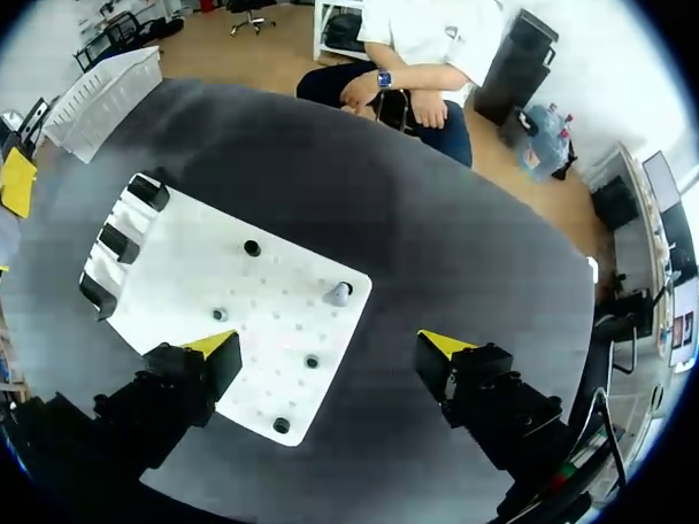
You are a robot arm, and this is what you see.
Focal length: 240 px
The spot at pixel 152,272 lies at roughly 0.170 metres from the camera.
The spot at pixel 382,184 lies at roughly 0.233 metres from the camera.
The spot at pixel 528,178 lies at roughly 1.331 metres from the camera.
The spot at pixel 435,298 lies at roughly 0.207 metres from the camera.
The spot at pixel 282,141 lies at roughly 0.235 metres from the camera.
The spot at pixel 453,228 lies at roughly 0.231 metres from the camera.
